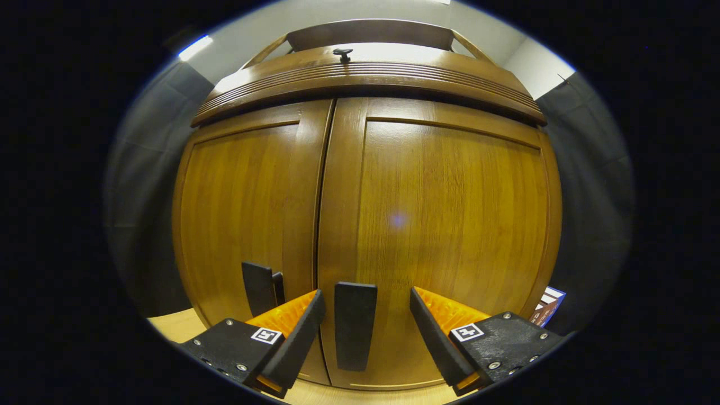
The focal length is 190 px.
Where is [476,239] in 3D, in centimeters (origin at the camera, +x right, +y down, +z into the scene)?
(10.5, 3.4, 13.9)

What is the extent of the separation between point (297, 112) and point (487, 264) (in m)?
0.275

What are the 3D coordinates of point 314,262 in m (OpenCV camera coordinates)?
(-0.044, 0.059, 0.156)

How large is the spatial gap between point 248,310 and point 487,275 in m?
0.282

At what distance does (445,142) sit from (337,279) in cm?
17.7

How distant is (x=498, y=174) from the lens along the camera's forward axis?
0.141m

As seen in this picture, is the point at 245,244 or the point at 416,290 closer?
the point at 416,290

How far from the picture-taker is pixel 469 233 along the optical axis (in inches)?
5.54

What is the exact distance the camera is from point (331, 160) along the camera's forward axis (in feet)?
0.533

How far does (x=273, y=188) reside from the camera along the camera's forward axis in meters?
0.172

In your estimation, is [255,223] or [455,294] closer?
[455,294]

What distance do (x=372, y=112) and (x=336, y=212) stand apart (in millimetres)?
120

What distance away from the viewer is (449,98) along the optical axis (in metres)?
0.161

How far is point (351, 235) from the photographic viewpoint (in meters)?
0.153

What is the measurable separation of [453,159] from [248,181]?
21.8 cm

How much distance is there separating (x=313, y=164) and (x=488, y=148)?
180mm

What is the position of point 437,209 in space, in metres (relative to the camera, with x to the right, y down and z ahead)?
(0.066, 0.003, 0.147)

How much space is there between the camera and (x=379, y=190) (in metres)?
0.154

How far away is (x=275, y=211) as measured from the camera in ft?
0.551

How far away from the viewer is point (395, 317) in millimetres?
141

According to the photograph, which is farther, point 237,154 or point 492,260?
point 237,154
